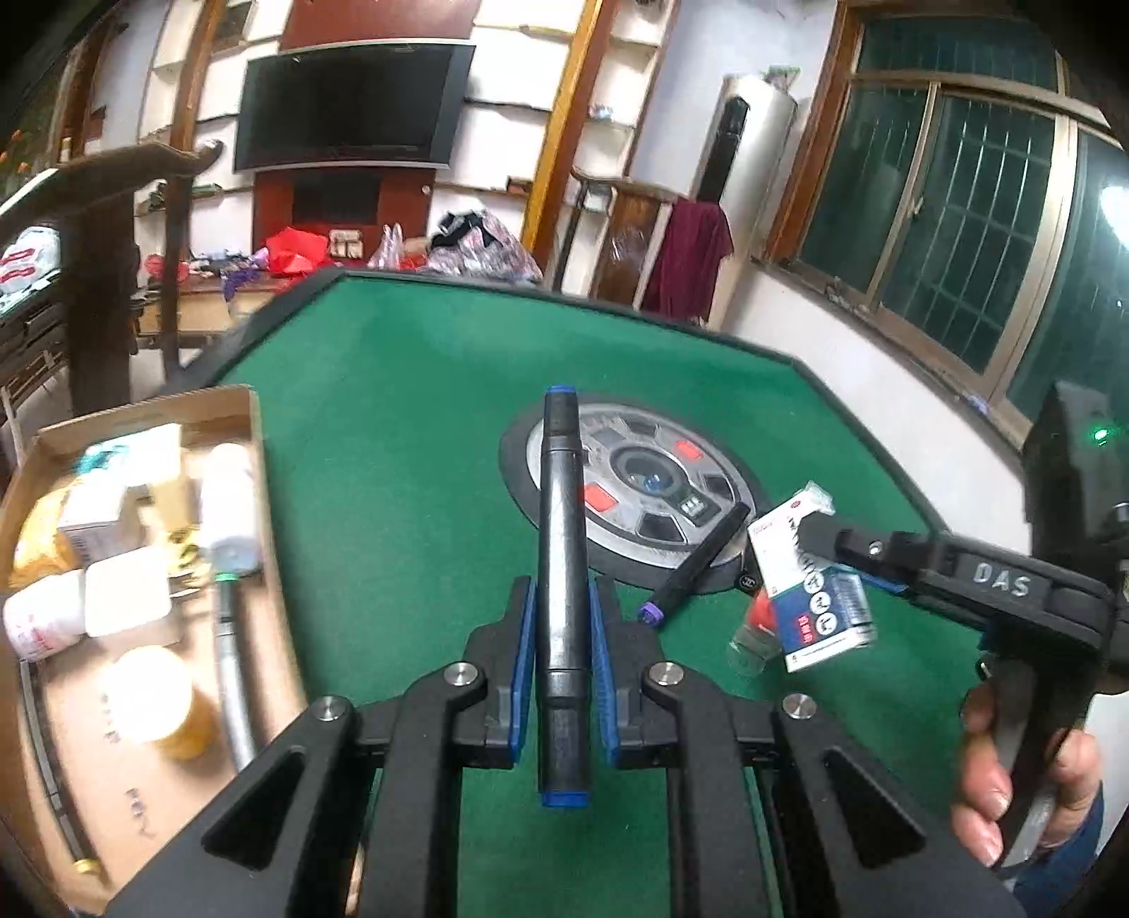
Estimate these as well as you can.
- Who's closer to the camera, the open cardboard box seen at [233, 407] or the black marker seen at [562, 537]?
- The black marker is in front.
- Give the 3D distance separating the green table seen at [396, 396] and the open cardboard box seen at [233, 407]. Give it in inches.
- Around 5.8 inches, point to point.
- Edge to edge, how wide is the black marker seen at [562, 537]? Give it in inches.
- Something like 0.5 inches.
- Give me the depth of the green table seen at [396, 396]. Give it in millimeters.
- I'd say 357 millimeters.
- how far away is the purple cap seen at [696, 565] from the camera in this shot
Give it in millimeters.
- About 266 millimeters from the camera.
